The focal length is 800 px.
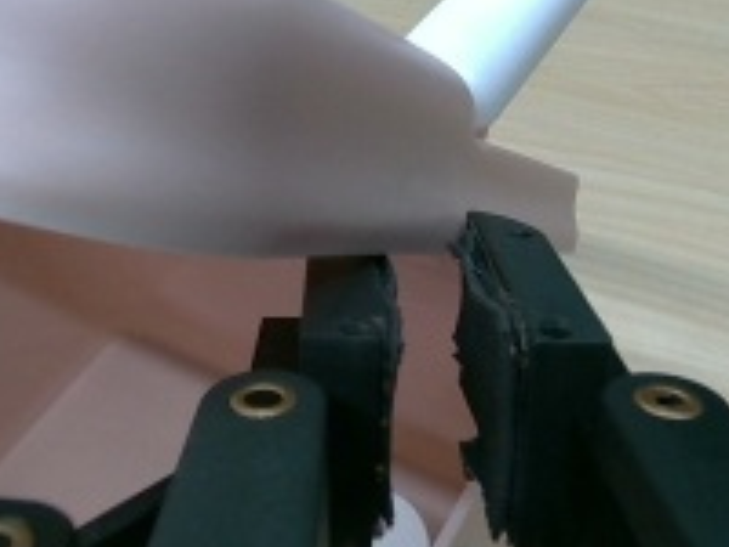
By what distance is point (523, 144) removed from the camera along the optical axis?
40.5 centimetres

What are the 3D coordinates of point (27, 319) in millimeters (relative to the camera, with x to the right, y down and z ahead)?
(-135, 18, 316)

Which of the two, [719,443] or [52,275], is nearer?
[719,443]

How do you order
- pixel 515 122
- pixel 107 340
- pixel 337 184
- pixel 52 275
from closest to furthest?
1. pixel 337 184
2. pixel 52 275
3. pixel 107 340
4. pixel 515 122

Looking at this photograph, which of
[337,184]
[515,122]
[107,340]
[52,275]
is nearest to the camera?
[337,184]

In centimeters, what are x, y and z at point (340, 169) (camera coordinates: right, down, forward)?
(-0.3, -1.1, 8.4)

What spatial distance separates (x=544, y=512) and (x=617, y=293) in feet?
0.896

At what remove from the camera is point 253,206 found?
0.075 meters

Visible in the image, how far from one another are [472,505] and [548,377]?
9.0 centimetres

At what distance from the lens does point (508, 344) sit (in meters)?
0.078

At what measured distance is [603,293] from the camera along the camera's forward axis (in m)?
0.339

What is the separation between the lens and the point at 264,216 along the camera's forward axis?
3.02 inches

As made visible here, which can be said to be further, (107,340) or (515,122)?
(515,122)

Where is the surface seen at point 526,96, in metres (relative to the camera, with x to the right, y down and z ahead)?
(0.088, -0.097, 0.428)

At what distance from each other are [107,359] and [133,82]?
1.019 feet

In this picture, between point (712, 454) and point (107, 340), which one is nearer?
point (712, 454)

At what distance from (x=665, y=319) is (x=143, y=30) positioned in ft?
0.981

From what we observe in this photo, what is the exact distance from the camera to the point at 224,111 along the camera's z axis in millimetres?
70

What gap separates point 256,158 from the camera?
0.241 ft

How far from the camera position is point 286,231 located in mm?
80

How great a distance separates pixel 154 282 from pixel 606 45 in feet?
0.936

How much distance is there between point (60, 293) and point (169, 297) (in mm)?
44

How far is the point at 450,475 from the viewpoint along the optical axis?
0.925ft
